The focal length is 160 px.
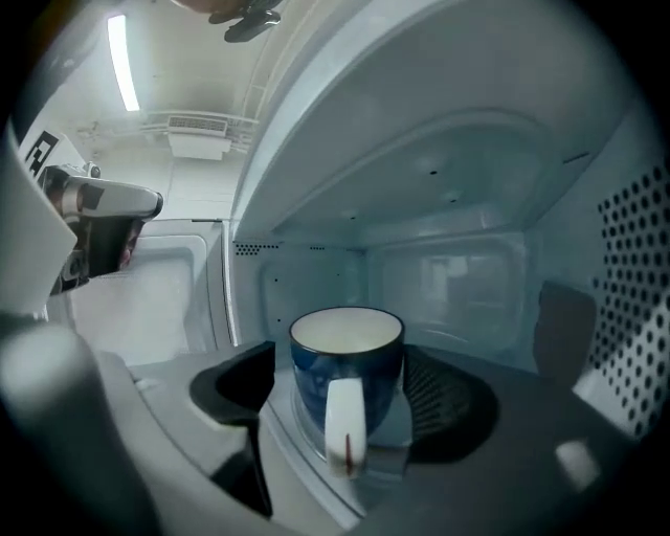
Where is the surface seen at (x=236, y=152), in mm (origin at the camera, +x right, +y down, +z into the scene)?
(-1967, -2256, 2414)

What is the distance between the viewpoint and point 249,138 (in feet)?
6.726

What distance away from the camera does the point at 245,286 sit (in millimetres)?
213

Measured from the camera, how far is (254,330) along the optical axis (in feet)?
0.714

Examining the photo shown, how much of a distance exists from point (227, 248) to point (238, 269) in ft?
0.111

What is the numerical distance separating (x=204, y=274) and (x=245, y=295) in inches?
2.60

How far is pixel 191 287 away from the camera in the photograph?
0.173 metres

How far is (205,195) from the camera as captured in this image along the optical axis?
2.185 metres

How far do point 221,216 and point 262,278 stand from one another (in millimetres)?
3011

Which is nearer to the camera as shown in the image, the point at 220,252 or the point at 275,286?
the point at 220,252

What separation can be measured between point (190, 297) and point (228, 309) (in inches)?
2.29

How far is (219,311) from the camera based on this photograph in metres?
0.193

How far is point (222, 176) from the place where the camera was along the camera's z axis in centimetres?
232.8

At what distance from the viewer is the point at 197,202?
211.1cm

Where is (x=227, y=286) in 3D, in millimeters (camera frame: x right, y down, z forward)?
(-155, 29, 201)

